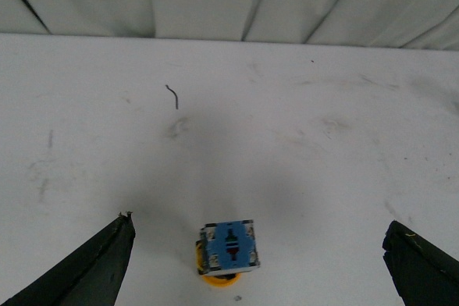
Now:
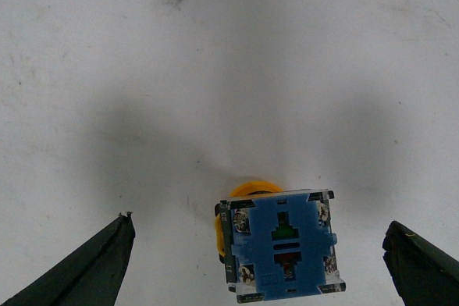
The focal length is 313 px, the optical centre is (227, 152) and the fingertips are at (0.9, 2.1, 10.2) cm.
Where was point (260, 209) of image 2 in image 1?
[219, 227]
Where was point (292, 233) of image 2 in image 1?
[234, 238]
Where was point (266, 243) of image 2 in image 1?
[223, 243]
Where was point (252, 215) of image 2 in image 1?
[216, 230]
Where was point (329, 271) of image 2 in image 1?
[252, 257]
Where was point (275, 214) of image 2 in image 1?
[226, 229]
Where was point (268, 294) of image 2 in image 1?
[224, 266]
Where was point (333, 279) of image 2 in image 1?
[255, 260]
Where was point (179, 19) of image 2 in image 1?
[174, 145]
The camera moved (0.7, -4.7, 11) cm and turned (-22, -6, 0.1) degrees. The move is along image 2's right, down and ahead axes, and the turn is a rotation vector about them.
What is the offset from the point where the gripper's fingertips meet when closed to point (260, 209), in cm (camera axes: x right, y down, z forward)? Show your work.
Same point in image 1: (219, 227)
Lens distortion: small
With the camera's turn undone = (219, 227) rotated by (22, 6, -0.1) degrees = (252, 105)
Disparity in y = 105 - 209 = -104 px
Pixels from centre = 105 - 152 = -47 px
Depth = (focal length · move down - pixels from centre · move ahead) / disparity = (313 · (-4.7) - (-47) · 11) / (-104) = (-1471.1 - (-517)) / (-104) = -954.1 / (-104) = 9.2 cm
Right of the camera = (x - centre x) · depth / focal length = (260 - 227) · 9.2 / 313 = 1.0 cm
Down from the camera = (y - centre y) · depth / focal length = (209 - 152) · 9.2 / 313 = 1.7 cm
Offset = (right, down, depth) - fingertips = (1.0, 1.7, 9.2) - (0.9, 2.1, 10.2) = (0.1, -0.4, -1.0) cm
If I closed now, would that point be between the fingertips? yes
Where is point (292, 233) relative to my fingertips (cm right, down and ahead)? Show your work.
Same point in image 1: (234, 238)
Lens distortion: small
With the camera's turn undone = (234, 238) rotated by (22, 6, -0.1) degrees = (267, 116)
Disparity in y = 116 - 233 = -117 px
Pixels from centre = 116 - 152 = -36 px
Depth = (focal length · move down - pixels from centre · move ahead) / disparity = (313 · (-4.7) - (-36) · 11) / (-117) = (-1471.1 - (-396)) / (-117) = -1075.1 / (-117) = 9.2 cm
Right of the camera = (x - centre x) · depth / focal length = (292 - 227) · 9.2 / 313 = 1.9 cm
Down from the camera = (y - centre y) · depth / focal length = (233 - 152) · 9.2 / 313 = 2.4 cm
Offset = (right, down, depth) - fingertips = (1.9, 2.4, 9.2) - (0.9, 2.1, 10.2) = (1.0, 0.3, -1.0) cm
If I closed now, would that point be between the fingertips? yes
